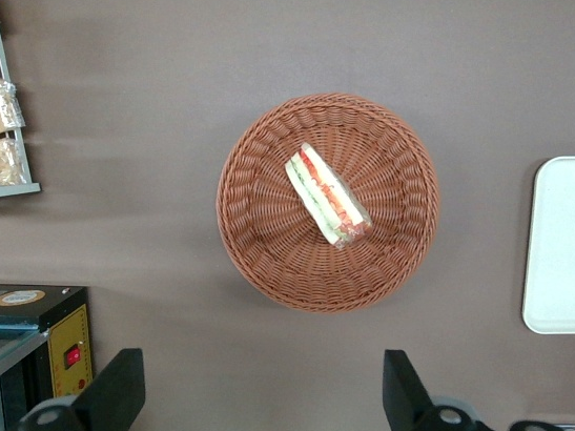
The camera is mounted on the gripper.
How much must you move, and which ways, to put your fingers on the sandwich, in centimetres? Return JSON. Count left and down and forward as positive. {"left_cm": -6.6, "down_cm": -0.8, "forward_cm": 31.2}
Can you confirm the jaws are lined up with the basket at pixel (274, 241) to within 2 cm? Return JSON. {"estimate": false}
If the end effector travels 30 cm straight along where it's pointed, does it stop short of the basket? Return JSON. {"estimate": true}
